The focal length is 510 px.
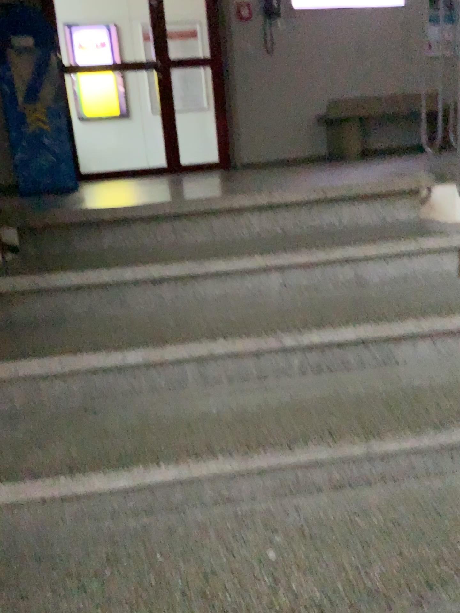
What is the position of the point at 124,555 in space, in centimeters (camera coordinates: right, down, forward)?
(-22, 54, 109)

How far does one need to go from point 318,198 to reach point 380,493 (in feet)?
3.61

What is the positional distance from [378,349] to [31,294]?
3.73 ft

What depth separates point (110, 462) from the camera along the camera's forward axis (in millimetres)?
1185

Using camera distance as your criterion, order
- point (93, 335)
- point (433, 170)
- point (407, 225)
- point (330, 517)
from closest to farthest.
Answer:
point (330, 517) → point (93, 335) → point (407, 225) → point (433, 170)

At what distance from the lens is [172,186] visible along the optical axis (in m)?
2.17

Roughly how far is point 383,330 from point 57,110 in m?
2.65

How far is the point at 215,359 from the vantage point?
1.42m

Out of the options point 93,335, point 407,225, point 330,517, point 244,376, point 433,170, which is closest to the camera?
point 330,517

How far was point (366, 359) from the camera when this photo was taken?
1463mm

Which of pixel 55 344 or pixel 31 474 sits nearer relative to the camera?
pixel 31 474

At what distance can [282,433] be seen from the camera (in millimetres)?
1223

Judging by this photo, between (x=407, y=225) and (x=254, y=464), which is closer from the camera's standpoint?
(x=254, y=464)

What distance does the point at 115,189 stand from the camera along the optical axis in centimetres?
271

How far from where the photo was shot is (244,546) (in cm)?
111

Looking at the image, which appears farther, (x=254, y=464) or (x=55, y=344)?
(x=55, y=344)

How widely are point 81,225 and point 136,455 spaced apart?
1.08 metres

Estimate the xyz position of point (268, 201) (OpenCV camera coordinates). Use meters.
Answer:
(0.15, -0.36, 1.89)

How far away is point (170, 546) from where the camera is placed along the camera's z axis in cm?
111

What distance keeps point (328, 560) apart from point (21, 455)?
29.4 inches

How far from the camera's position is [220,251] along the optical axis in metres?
1.79

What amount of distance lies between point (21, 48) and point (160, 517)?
9.66 feet

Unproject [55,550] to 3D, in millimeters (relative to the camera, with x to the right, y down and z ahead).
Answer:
(-380, 549, 1124)
